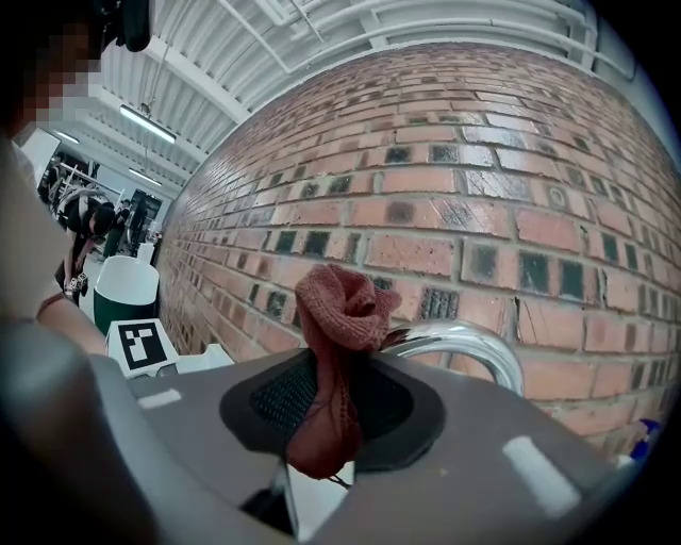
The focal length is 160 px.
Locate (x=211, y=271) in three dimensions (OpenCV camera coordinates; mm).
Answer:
(-431, 7, 457)

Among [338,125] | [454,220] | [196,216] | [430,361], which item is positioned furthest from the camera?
[196,216]

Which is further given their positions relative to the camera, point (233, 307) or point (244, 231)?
point (244, 231)

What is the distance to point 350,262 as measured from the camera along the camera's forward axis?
23.5cm

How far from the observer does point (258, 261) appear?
0.338m

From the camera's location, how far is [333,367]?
93 millimetres

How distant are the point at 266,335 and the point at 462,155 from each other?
46.5 centimetres

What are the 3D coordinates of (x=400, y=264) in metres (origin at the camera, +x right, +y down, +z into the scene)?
(0.080, -0.007, 0.202)

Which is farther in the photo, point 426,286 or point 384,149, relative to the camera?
point 384,149

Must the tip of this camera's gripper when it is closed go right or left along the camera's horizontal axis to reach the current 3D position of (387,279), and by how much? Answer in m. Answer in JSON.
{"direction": "right", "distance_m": 0.070}

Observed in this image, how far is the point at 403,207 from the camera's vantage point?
218mm

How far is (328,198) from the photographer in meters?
0.288

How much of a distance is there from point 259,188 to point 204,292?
0.389m

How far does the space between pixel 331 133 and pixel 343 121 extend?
5.3 centimetres

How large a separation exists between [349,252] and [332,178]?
0.562 feet

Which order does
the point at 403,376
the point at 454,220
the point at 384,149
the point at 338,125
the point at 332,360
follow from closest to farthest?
the point at 403,376 < the point at 332,360 < the point at 454,220 < the point at 384,149 < the point at 338,125

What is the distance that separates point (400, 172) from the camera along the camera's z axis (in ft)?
0.766

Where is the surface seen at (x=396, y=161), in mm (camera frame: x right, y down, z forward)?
(100, -191, 242)

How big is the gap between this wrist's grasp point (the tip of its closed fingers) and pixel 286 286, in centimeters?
19.5

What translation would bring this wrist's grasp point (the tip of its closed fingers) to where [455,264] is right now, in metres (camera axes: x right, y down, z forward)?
(0.148, -0.059, 0.064)

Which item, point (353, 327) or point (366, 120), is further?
point (366, 120)

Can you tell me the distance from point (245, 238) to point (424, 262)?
0.418m

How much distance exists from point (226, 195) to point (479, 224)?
0.845m

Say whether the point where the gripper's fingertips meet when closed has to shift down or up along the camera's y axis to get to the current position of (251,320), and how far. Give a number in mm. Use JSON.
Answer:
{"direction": "down", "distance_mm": 54}

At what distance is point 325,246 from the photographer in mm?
263

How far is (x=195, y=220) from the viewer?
788 millimetres

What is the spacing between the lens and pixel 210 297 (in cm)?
42.2
